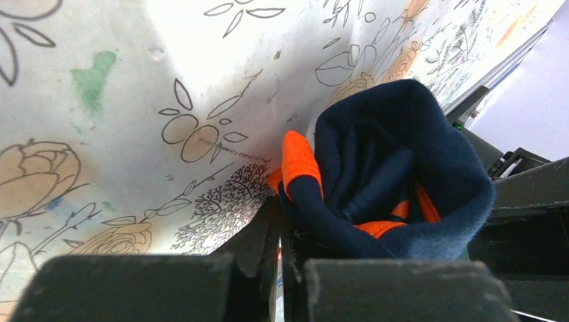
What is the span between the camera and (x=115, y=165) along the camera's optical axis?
7.2 centimetres

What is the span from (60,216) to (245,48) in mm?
57

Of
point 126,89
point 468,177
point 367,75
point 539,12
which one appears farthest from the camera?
point 539,12

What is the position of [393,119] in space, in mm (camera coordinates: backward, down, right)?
(-112, -14, 38)

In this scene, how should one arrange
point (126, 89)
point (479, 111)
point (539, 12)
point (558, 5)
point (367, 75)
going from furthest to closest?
1. point (479, 111)
2. point (558, 5)
3. point (539, 12)
4. point (367, 75)
5. point (126, 89)

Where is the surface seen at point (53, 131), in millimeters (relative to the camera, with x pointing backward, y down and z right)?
(-57, -5, -42)

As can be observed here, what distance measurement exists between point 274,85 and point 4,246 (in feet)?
0.24

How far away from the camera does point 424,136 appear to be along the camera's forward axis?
0.337 ft

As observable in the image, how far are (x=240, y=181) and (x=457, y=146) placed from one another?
0.07m

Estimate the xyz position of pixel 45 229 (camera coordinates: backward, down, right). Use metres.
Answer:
(-0.070, 0.015, -0.053)

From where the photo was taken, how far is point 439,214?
0.317 ft

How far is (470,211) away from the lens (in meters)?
0.09

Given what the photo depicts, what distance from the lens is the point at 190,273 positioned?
0.03m

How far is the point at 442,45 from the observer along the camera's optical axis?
185 millimetres

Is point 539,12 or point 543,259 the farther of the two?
point 539,12

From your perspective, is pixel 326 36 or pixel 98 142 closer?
pixel 98 142

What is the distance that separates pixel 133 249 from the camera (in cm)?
9.9

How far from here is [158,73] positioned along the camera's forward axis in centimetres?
6.5

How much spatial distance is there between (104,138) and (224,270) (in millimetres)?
47

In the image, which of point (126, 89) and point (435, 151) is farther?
point (435, 151)

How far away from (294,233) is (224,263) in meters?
0.06

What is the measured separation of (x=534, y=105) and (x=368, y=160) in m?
0.62

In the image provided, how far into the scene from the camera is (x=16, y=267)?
71 mm
